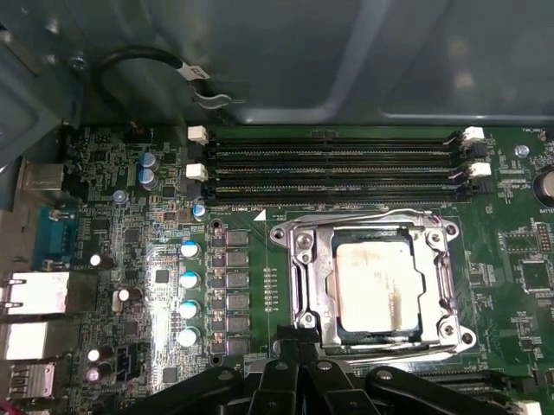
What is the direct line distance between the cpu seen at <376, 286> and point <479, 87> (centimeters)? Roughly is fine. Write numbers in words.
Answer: Eleven centimetres
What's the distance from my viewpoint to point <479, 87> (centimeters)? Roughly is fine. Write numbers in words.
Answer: Seventeen centimetres
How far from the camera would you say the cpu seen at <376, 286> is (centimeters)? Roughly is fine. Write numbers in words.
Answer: Seventeen centimetres
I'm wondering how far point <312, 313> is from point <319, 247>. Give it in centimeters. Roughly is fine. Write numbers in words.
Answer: Three centimetres
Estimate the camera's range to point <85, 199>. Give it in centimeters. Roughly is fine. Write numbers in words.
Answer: Eighteen centimetres
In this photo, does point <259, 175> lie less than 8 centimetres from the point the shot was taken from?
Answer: Nope
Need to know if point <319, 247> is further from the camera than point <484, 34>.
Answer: Yep
